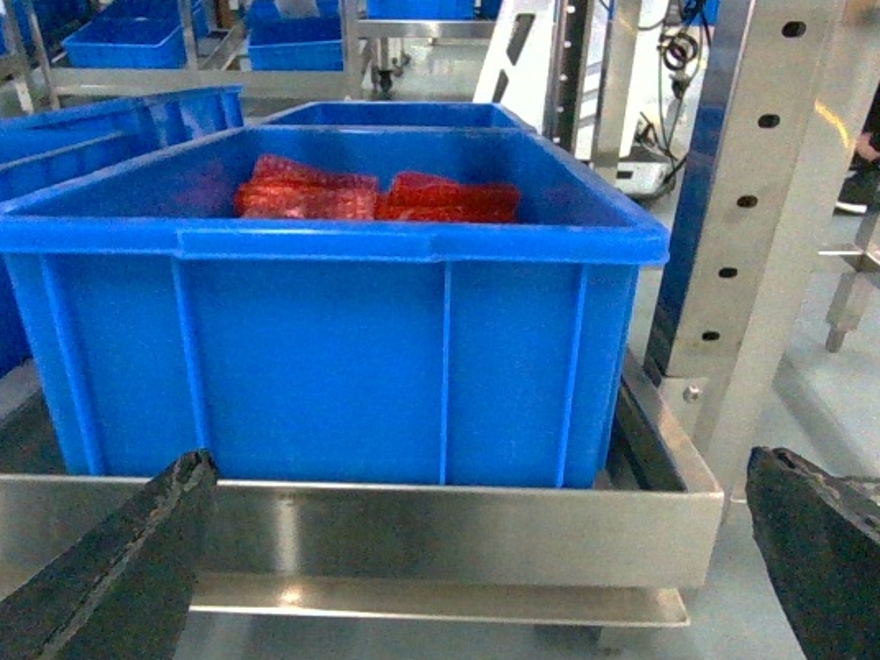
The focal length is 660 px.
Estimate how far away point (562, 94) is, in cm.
101.3
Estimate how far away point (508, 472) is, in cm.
37.7
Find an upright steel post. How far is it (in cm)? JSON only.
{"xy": [734, 168], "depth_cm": 40.4}
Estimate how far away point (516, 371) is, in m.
0.349
